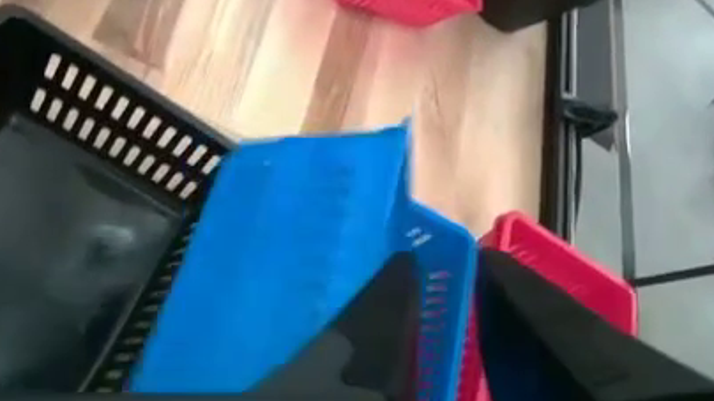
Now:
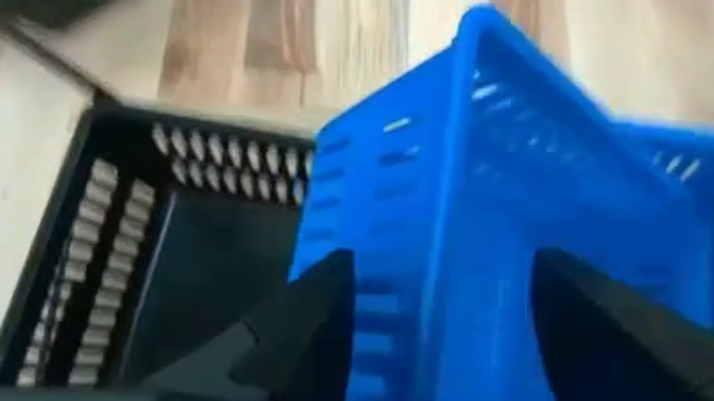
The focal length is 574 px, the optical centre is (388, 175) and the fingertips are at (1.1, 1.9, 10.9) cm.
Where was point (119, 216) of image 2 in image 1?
out of view
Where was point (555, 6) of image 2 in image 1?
[360, 106]
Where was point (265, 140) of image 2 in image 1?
[154, 110]
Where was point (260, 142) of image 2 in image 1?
[149, 110]
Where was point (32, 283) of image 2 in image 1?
out of view
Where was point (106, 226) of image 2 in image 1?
out of view
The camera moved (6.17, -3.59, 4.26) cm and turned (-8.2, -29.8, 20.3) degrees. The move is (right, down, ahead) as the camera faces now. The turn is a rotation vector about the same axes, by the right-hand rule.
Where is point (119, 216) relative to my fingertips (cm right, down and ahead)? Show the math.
In image 1: out of view, so can't triangulate
Depth ≈ 21.0 cm
Right of the camera = (x - centre x) × depth / focal length = (119 - 388) × 21.0 / 574 = -9.8 cm
Down from the camera = (y - centre y) × depth / focal length = (216 - 175) × 21.0 / 574 = 1.5 cm
Offset = (right, down, depth) - fingertips = (-9.8, 1.5, 21.0) - (1.1, 1.9, 10.9) = (-10.9, -0.4, 10.1) cm
If I closed now, would that point be between the fingertips? no
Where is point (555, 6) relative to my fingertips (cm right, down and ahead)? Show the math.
In image 1: (360, 106)
Lens distortion: small
Without the rotation = (360, 106) rotated by (8.2, 29.8, -20.3) degrees = (634, -34)
Disparity in x = 634 - 555 = 79 px
Pixels from centre = 634 - 388 = 246 px
Depth = (focal length × move right - pixels from centre × move ahead) / disparity = (574 × 6.17 - 246 × 4.26) / 79 = (3541.58 - 1047.96) / 79 = 2493.62 / 79 = 31.6 cm
Right of the camera = (x - centre x) × depth / focal length = (555 - 388) × 31.6 / 574 = 9.2 cm
Down from the camera = (y - centre y) × depth / focal length = (6 - 175) × 31.6 / 574 = -9.3 cm
Offset = (right, down, depth) - fingertips = (9.2, -9.3, 31.6) - (1.1, 1.9, 10.9) = (8.1, -11.2, 20.7) cm
If I closed now, would that point be between the fingertips? no
